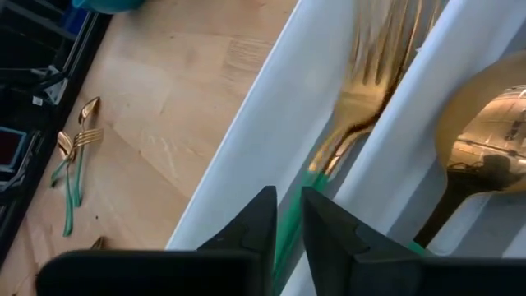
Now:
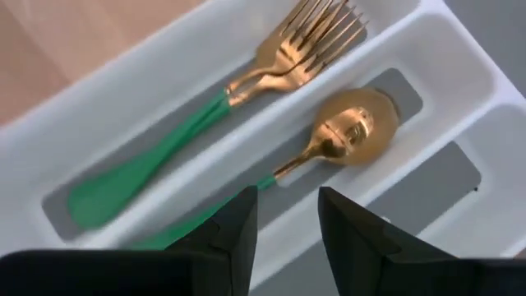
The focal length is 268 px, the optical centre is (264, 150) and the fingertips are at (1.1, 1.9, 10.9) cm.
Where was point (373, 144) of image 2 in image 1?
out of view
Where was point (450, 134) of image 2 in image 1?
out of view
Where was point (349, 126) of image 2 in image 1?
[511, 121]
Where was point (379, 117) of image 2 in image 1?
out of view
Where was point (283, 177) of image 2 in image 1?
[433, 241]
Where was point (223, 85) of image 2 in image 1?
[310, 159]
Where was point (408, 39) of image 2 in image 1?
out of view
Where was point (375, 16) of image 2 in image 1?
out of view
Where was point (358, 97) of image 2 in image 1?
[500, 75]
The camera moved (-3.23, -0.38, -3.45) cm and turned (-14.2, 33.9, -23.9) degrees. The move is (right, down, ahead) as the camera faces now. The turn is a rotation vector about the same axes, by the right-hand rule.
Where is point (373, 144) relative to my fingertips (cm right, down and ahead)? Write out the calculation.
Same point in image 1: out of view, so can't triangulate
Depth by eye ≈ 15.7 cm
Right of the camera = (x - centre x) · depth / focal length = (373 - 264) · 15.7 / 268 = 6.4 cm
Down from the camera = (y - centre y) · depth / focal length = (144 - 150) · 15.7 / 268 = -0.4 cm
Offset = (right, down, depth) - fingertips = (6.4, -0.4, 15.7) - (1.1, 1.9, 10.9) = (5.3, -2.3, 4.8) cm
Between the fingers? no
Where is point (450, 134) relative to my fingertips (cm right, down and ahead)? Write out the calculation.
Same point in image 1: out of view, so can't triangulate
Depth by eye ≈ 13.5 cm
Right of the camera = (x - centre x) · depth / focal length = (450 - 264) · 13.5 / 268 = 9.4 cm
Down from the camera = (y - centre y) · depth / focal length = (134 - 150) · 13.5 / 268 = -0.8 cm
Offset = (right, down, depth) - fingertips = (9.4, -0.8, 13.5) - (1.1, 1.9, 10.9) = (8.3, -2.7, 2.6) cm
Between the fingers? no
